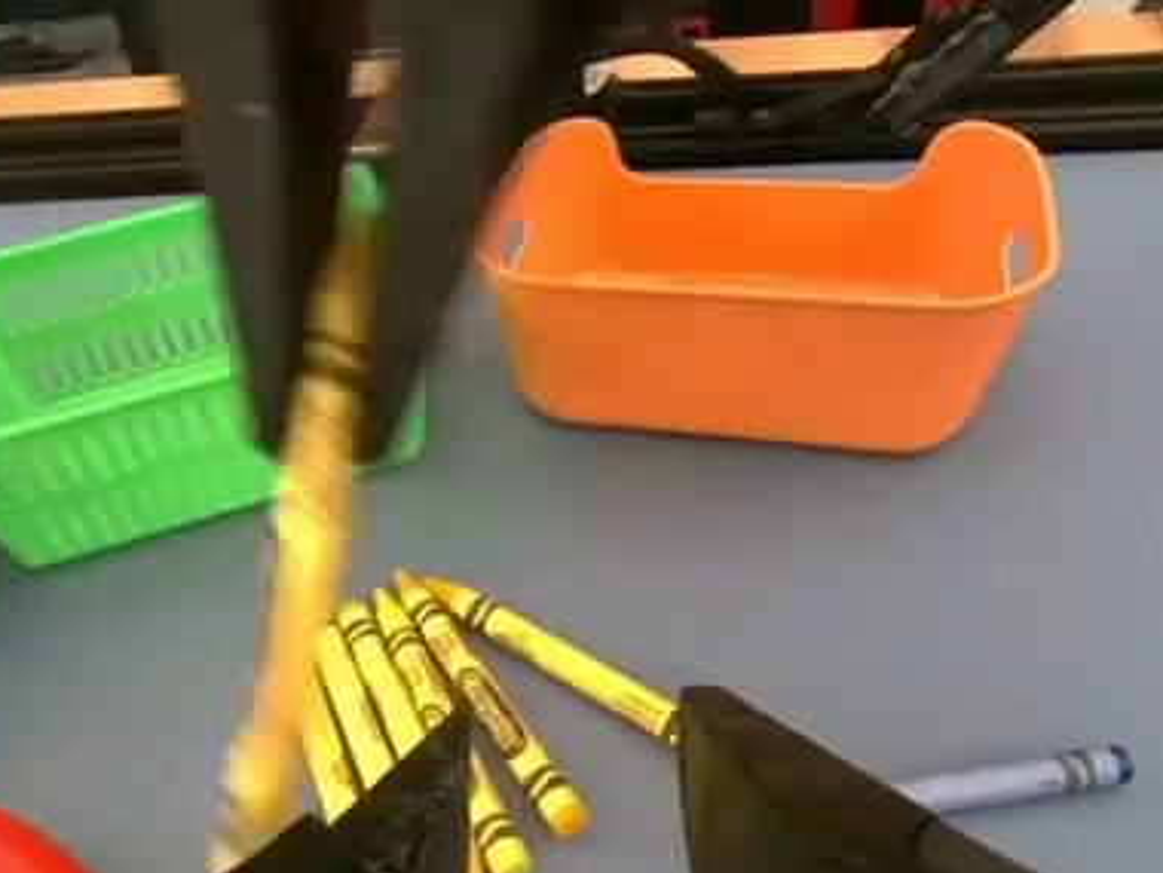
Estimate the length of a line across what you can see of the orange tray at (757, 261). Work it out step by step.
Real size ≈ 14.1 cm
Edge pixels: (491, 284), (1041, 288)
Size in the image = √((1041 − 491)² + (288 − 284)²) = 550 px
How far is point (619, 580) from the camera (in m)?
0.27
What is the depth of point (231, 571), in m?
0.29
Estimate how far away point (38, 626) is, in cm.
28.3
